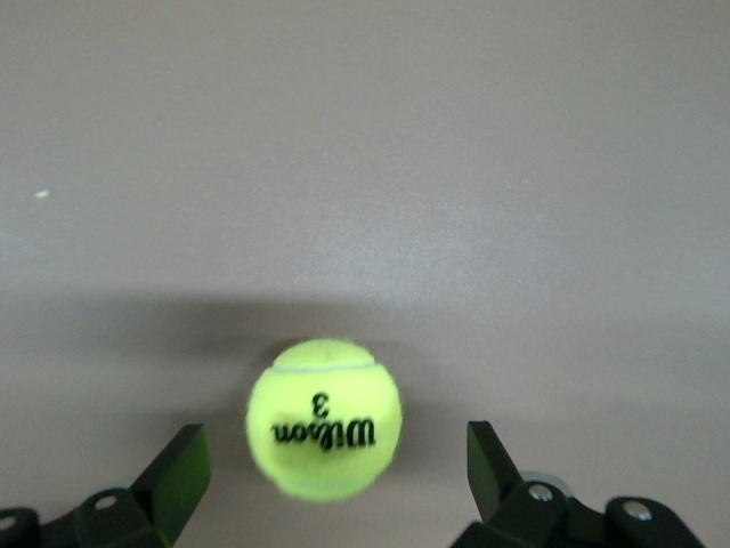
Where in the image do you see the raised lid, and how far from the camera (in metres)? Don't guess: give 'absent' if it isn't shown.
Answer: absent
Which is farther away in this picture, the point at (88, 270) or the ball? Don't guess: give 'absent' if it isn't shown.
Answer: Farther: the point at (88, 270)
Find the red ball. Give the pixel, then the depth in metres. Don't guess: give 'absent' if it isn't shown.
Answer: absent
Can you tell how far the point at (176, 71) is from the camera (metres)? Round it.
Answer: 0.23 metres, roughly.
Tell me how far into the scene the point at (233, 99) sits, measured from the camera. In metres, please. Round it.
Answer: Depth: 0.23 metres.
